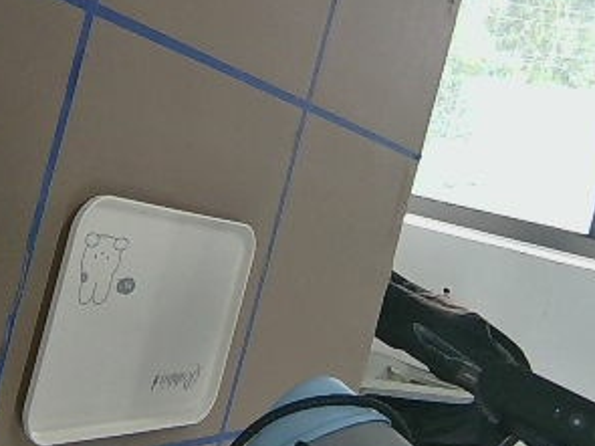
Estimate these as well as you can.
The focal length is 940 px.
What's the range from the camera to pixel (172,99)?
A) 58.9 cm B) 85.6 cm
B
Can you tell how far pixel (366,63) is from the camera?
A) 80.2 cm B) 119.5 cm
B
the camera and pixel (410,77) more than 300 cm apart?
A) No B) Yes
A
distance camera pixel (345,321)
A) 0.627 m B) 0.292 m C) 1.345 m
C
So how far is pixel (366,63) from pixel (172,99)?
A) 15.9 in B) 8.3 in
A
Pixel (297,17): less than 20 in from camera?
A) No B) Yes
A
